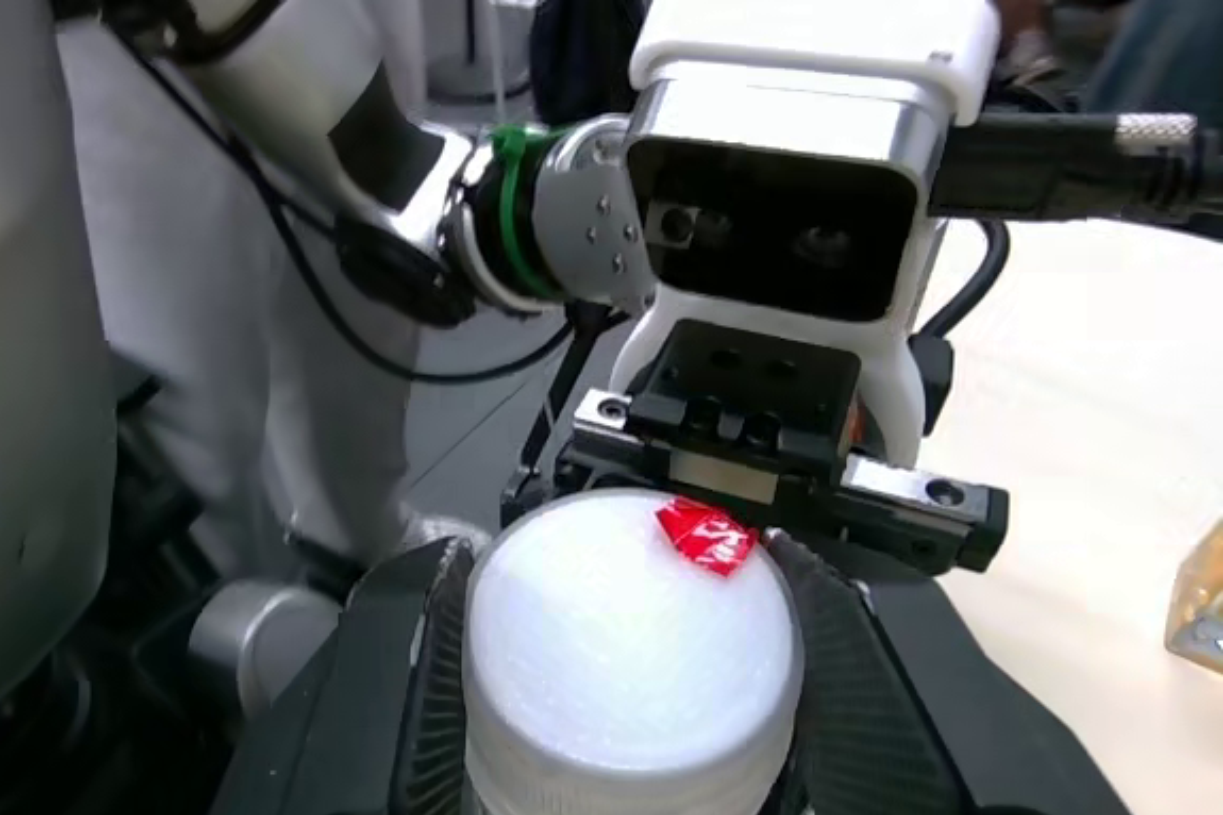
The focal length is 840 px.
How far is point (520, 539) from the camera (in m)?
0.10
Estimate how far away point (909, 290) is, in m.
0.12
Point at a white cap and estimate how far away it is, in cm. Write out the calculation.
Position in the image: (634, 675)
Endpoints: (466, 684), (800, 684)
Apparent size = 800 − 466 = 334 px
Physical size ≈ 3.5 cm
Depth = focal length × physical size / apparent size = 840 × 3.5 / 334 = 8.8 cm
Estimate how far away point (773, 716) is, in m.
0.09
